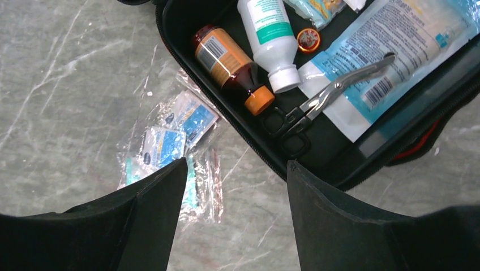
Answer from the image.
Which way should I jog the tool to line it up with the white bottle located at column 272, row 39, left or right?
Relative to my fingers, the white bottle located at column 272, row 39 is on my right.

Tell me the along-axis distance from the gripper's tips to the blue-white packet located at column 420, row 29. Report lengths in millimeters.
Moving straight along its axis, the tool tip reaches the level of the blue-white packet located at column 420, row 29 after 146 millimeters.

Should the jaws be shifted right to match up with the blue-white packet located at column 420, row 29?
Yes

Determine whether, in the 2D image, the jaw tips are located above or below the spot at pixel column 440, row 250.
The jaw tips appear above the spot at pixel column 440, row 250 in the 2D image.

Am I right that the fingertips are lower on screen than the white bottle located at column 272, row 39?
Yes.

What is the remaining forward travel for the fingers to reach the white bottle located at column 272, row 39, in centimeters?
The along-axis distance from the fingertips to the white bottle located at column 272, row 39 works out to 13.4 centimeters.

